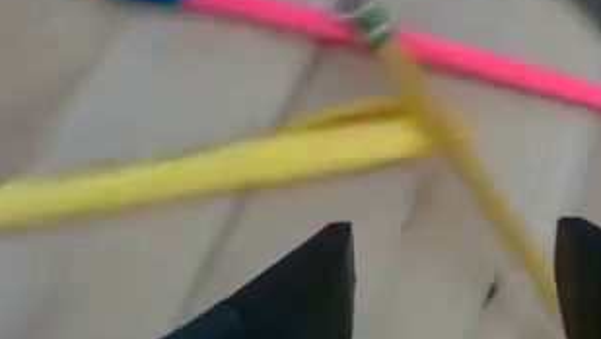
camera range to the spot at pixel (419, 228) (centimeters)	17
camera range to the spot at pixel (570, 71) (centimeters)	20
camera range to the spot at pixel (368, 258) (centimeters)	17
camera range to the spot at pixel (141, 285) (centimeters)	15
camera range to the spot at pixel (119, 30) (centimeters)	16
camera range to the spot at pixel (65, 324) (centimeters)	15
